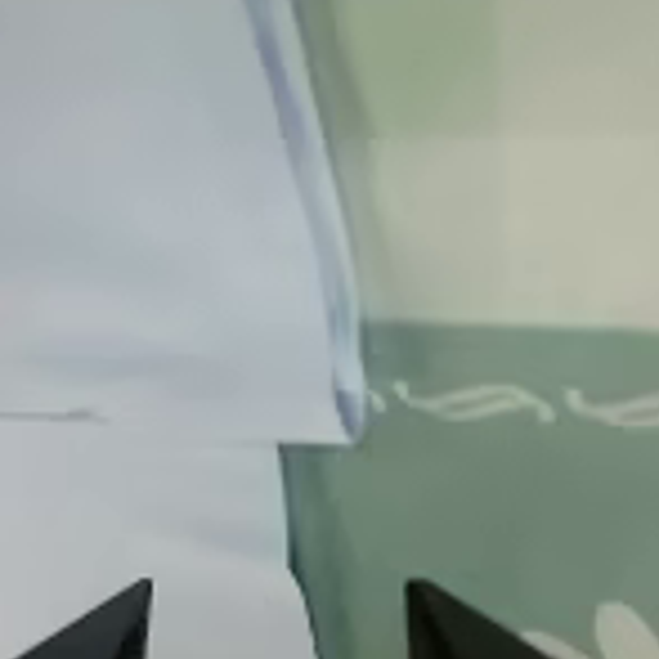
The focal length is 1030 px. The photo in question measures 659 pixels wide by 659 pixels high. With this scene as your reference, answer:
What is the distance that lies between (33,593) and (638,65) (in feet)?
0.798

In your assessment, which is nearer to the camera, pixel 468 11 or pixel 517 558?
pixel 468 11

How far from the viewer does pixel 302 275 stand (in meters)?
0.220

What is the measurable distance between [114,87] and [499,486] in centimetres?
12.1

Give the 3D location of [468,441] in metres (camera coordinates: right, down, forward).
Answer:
(0.031, 0.025, 0.231)

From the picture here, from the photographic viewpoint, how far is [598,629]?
253 millimetres

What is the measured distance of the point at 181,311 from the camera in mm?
236

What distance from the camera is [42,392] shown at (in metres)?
0.267

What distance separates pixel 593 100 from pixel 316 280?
0.221 feet

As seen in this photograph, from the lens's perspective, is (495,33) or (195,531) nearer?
(495,33)

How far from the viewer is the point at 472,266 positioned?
0.207 metres

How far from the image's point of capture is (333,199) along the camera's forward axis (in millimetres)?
208

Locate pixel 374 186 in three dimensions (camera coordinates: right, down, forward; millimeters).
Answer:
(9, -28, 204)

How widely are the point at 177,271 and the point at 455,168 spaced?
0.224 feet

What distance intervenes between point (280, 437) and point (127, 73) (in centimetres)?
9.2

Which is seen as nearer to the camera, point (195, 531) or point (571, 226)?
point (571, 226)

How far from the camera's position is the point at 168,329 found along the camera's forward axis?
9.42 inches

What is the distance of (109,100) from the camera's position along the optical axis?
0.209 meters

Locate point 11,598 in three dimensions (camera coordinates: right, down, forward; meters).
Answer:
(-0.105, 0.088, 0.328)

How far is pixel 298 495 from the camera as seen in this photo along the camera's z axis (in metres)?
0.258

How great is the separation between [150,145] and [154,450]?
0.087 metres
